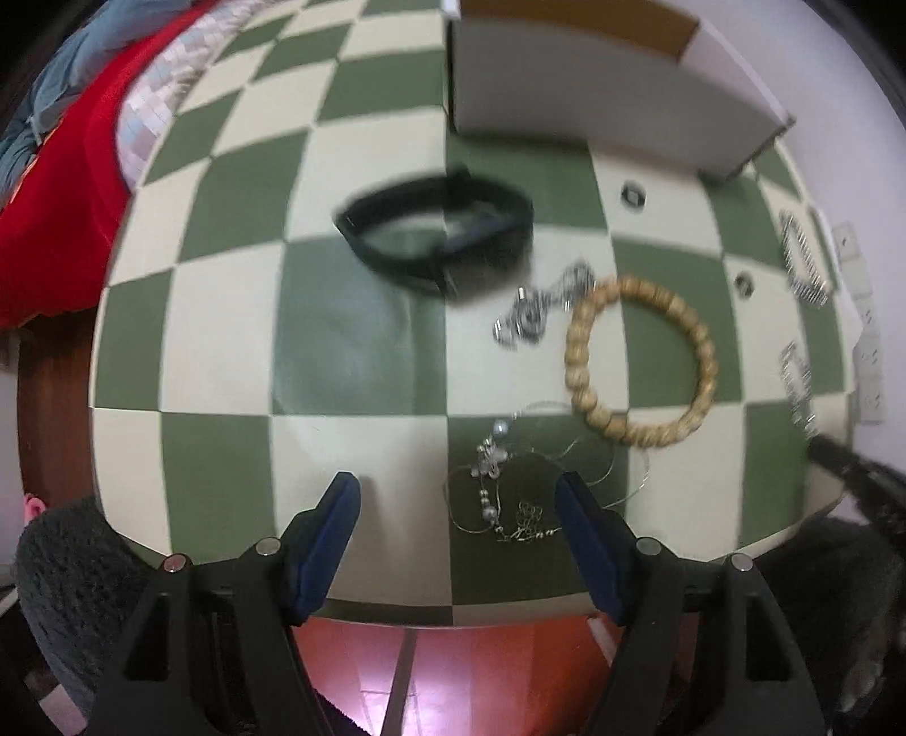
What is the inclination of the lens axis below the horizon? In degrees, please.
83°.
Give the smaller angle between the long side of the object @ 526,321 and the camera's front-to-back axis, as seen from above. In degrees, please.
47°.
